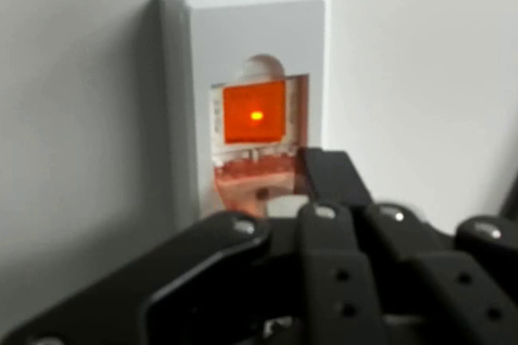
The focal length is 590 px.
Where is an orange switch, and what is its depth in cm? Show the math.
Location: (253, 102)
Edges: (223, 112), (284, 111)
Size in pixels = √((284 − 223)² + (112 − 111)²) = 61 px
Physical size ≈ 2.0 cm
Depth = focal length × physical size / size in pixels = 590 × 2.0 / 61 = 19.3 cm
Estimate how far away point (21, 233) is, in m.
0.220
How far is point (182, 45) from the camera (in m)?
0.173
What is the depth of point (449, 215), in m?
0.275
